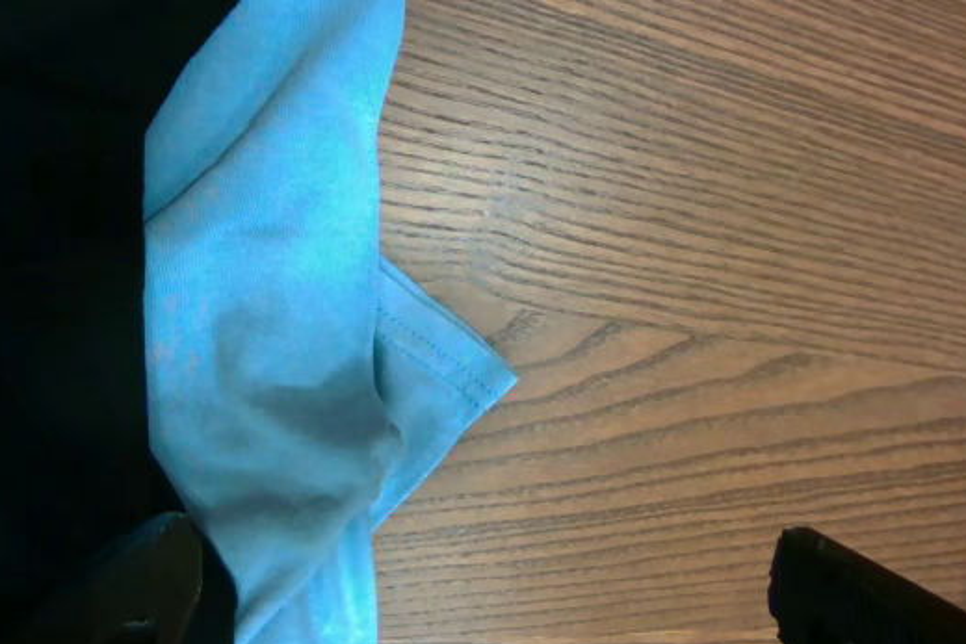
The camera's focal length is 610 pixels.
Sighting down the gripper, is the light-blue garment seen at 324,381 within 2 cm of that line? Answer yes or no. No
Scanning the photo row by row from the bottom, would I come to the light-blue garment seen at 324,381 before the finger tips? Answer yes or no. No
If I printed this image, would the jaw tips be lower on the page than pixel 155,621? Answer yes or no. No
